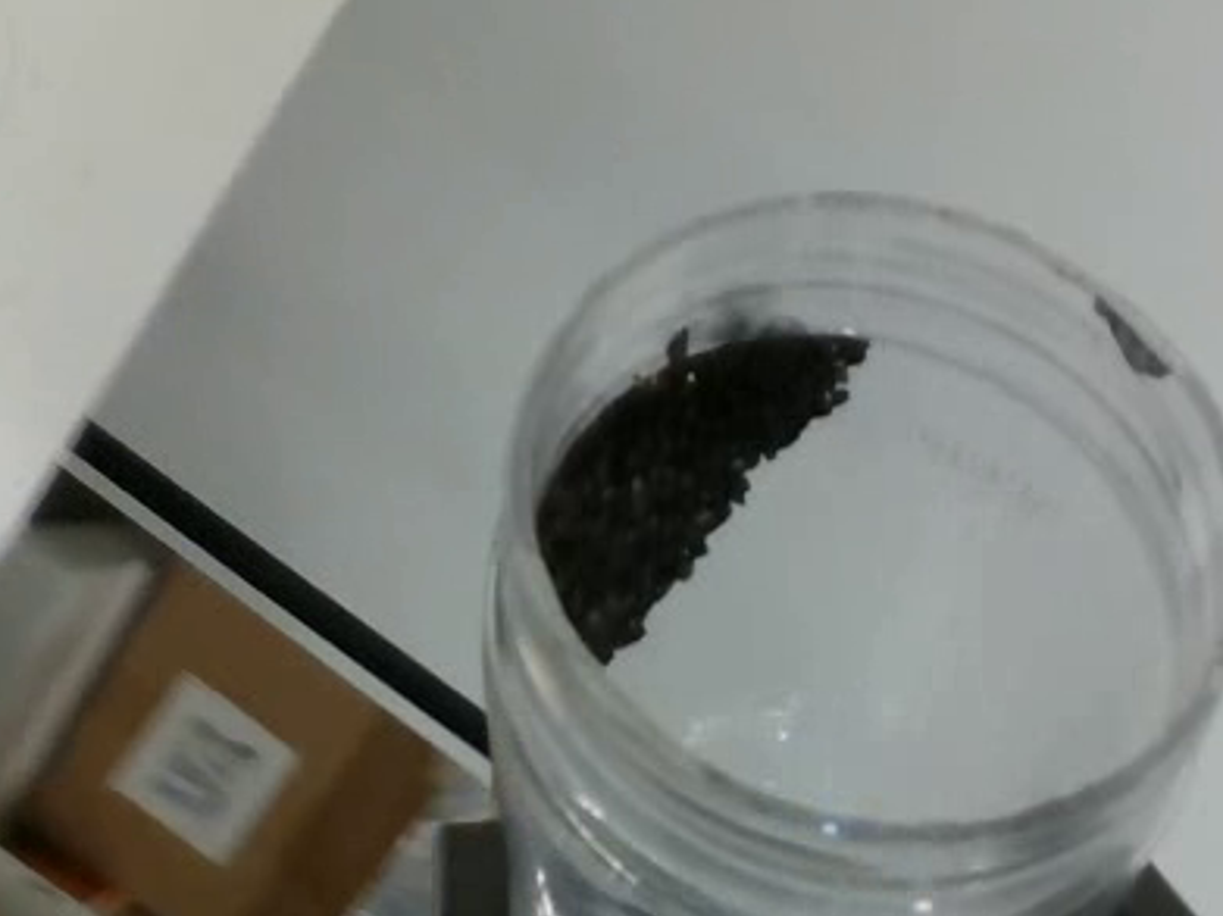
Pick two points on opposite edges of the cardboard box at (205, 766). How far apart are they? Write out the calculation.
Real size: about 23.2 cm
Opposite edges: (98, 689), (368, 882)
Size in pixels = sqrt((368 - 98)^2 + (882 - 689)^2) = 332 px
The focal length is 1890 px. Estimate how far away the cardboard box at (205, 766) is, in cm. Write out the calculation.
Distance = focal length * real size / size in pixels = 1890 * 23.2 / 332 = 132.1 cm
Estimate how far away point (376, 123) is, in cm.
101.9
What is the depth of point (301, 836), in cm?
130.9
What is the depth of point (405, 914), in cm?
136.0
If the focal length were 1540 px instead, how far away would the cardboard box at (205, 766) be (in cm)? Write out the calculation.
Distance = focal length * real size / size in pixels = 1540 * 23.2 / 332 = 107.6 cm
